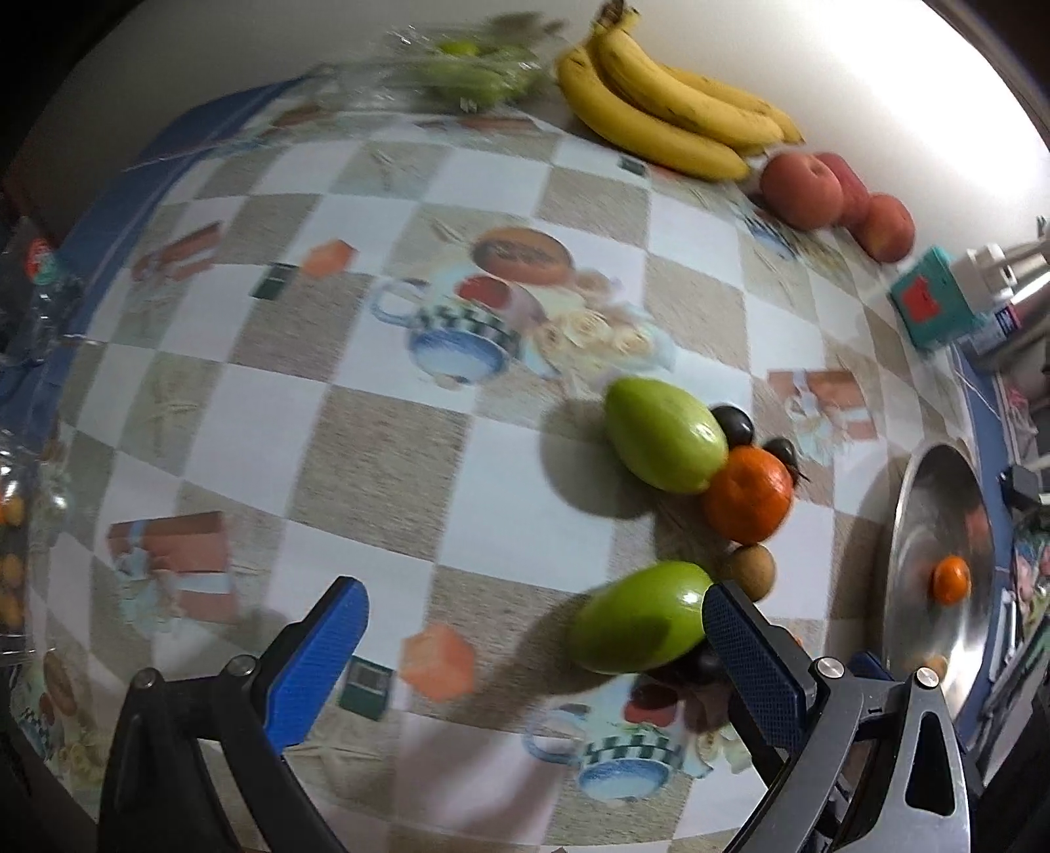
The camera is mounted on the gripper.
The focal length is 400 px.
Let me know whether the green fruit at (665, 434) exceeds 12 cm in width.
no
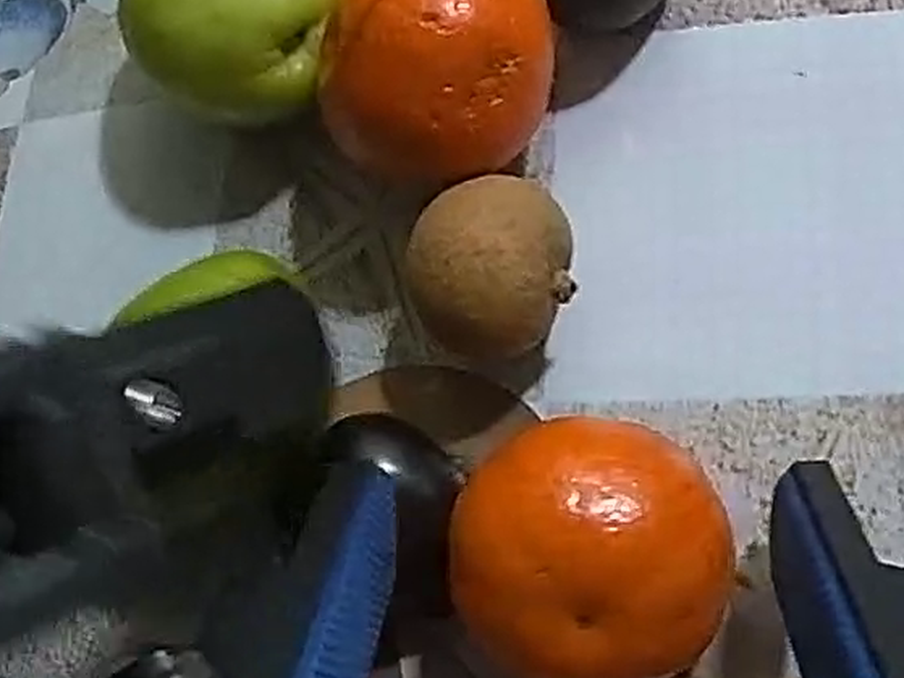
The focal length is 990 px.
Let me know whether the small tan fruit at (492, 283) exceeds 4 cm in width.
no
